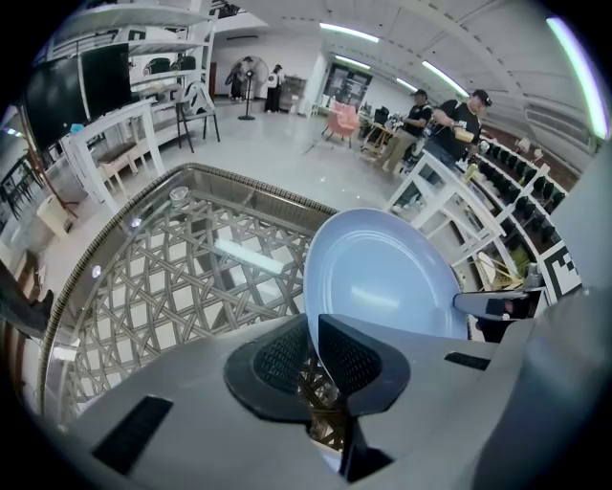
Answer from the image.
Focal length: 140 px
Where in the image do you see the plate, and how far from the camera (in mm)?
[382, 278], 159 millimetres
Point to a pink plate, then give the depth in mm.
pink plate not found
